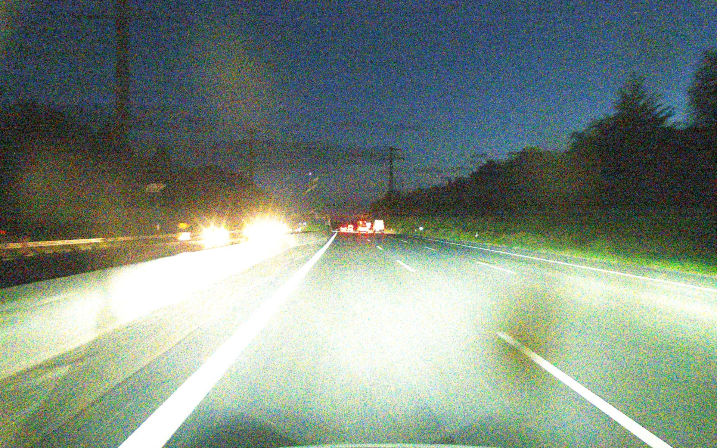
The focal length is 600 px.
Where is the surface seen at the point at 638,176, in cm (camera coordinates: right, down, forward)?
(1808, -276, 3974)

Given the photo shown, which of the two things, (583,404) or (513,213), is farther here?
(513,213)

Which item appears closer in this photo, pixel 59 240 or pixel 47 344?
pixel 47 344

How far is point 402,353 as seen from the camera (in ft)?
23.5

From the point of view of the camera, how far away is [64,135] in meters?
65.6

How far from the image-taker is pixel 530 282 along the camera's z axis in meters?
16.5

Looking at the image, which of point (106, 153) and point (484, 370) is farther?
point (106, 153)

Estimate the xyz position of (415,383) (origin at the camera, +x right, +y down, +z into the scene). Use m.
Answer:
(0.49, 1.51, 5.83)

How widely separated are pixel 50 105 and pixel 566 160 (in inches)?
2161

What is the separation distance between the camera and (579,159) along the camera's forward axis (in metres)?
51.8

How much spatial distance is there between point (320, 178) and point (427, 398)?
74.6 m

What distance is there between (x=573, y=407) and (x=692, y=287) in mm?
13052

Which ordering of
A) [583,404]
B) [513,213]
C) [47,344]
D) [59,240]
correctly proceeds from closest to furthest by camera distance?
[583,404], [47,344], [59,240], [513,213]

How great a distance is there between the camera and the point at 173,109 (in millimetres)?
20461

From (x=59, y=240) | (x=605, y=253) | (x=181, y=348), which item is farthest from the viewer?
(x=59, y=240)

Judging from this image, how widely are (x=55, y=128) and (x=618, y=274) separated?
6444cm

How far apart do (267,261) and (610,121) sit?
1481 inches

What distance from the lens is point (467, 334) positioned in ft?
27.8

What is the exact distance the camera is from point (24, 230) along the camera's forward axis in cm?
4390

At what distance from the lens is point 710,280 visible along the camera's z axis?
60.3 feet

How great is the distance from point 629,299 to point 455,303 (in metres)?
4.09

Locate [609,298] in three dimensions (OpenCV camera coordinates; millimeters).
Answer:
(5322, 1626, 13099)

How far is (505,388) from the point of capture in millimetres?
5725
